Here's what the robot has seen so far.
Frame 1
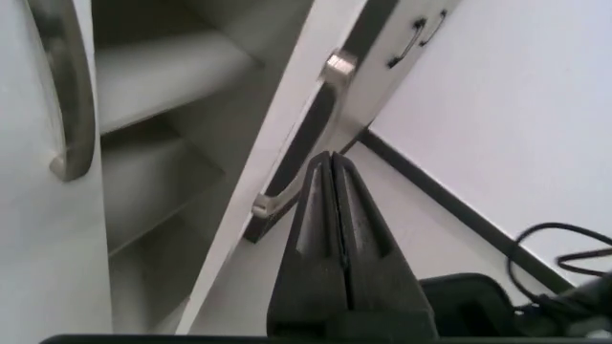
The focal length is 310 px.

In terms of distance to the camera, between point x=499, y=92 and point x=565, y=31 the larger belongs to point x=499, y=92.
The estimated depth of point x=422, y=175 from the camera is 4 ft.
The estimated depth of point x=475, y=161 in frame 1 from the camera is 4 ft.
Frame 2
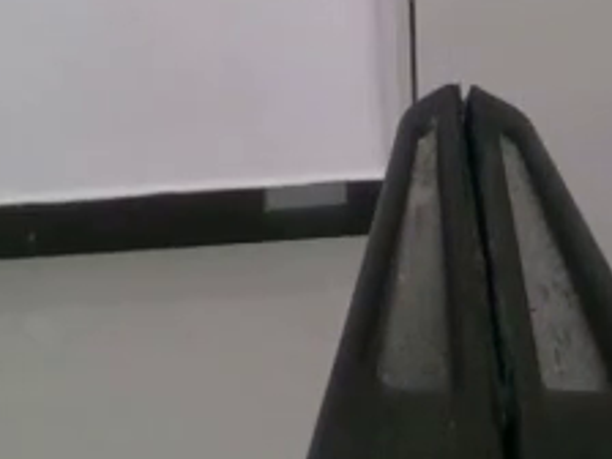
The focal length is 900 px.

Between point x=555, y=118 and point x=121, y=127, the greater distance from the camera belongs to point x=121, y=127.
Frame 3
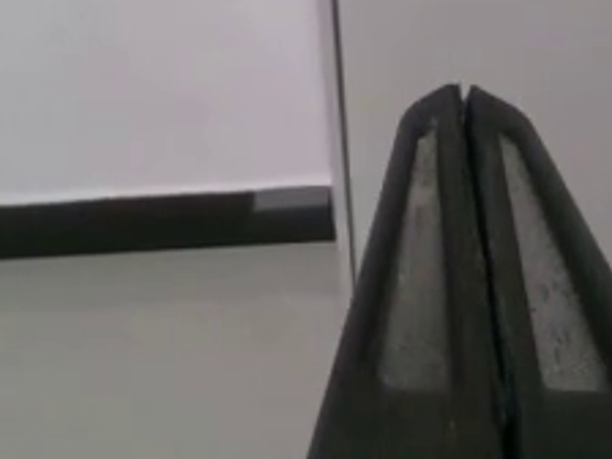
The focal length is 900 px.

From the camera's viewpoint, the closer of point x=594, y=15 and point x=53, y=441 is point x=594, y=15.
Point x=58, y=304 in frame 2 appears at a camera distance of 3 ft.
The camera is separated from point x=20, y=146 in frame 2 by 3 ft.
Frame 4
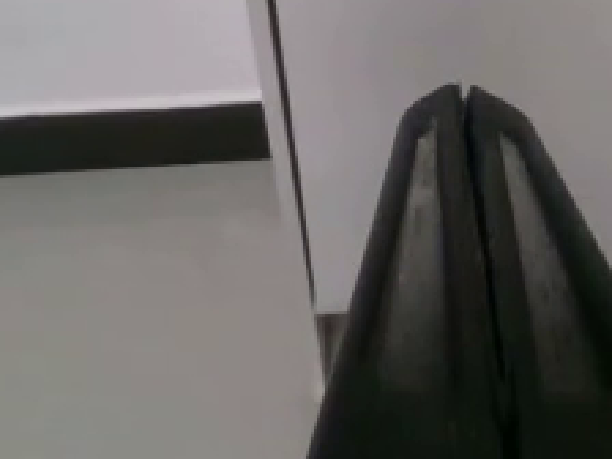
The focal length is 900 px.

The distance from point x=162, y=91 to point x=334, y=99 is 1 ft.
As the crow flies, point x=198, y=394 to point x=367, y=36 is 1 ft.
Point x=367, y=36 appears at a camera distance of 1 ft.
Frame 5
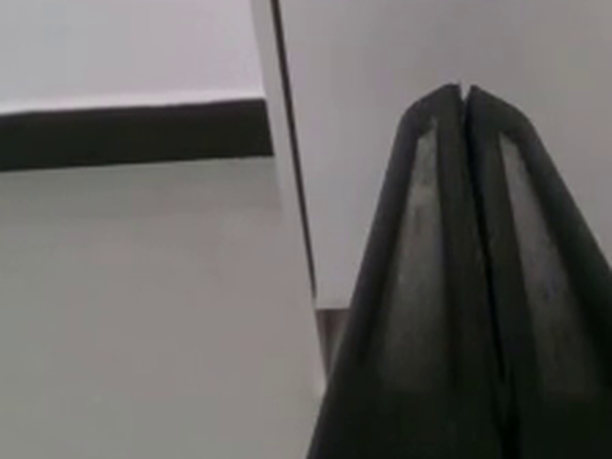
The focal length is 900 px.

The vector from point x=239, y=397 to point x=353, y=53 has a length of 1 ft.
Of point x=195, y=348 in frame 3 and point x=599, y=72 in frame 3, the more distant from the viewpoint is point x=195, y=348 in frame 3.
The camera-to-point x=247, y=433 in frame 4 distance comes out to 2 ft.
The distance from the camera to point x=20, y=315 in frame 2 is 3 ft.
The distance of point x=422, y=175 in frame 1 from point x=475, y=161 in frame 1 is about 1 ft.
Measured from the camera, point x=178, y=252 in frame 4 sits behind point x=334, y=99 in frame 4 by 1 ft.
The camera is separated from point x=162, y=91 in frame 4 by 2 ft.
